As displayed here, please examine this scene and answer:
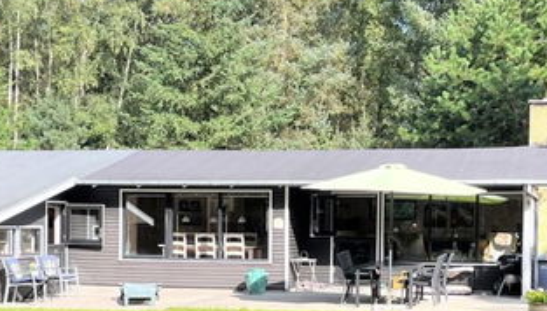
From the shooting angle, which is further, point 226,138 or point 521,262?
point 226,138

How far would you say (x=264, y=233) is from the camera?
739 inches

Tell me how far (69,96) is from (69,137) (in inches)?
159

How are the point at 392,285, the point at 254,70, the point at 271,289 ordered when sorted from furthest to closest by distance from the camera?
1. the point at 254,70
2. the point at 271,289
3. the point at 392,285

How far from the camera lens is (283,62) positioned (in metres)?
40.0

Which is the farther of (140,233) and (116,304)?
(140,233)

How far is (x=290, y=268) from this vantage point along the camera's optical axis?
1855 centimetres

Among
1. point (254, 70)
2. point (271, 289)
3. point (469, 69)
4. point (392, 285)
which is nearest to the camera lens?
point (392, 285)

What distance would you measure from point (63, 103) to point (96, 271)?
1844 cm

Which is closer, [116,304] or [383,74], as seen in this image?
[116,304]

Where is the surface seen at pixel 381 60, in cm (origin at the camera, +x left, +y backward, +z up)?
(-464, -4032, 404)

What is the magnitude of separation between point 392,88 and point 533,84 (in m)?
6.96

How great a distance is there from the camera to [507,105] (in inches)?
1151

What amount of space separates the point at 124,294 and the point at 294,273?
4.31 m

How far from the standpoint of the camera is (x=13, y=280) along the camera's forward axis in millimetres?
16563

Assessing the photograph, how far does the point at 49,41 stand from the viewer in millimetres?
39883

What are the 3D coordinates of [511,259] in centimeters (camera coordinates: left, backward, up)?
(-455, -1770, -199)

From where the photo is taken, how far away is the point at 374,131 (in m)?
41.1

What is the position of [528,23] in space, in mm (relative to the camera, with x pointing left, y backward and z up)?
(-8367, -31011, 4291)

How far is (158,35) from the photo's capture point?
38.1 metres

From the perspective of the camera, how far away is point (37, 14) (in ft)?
128

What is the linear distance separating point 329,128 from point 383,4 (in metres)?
6.09

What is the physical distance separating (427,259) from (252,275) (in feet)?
13.8
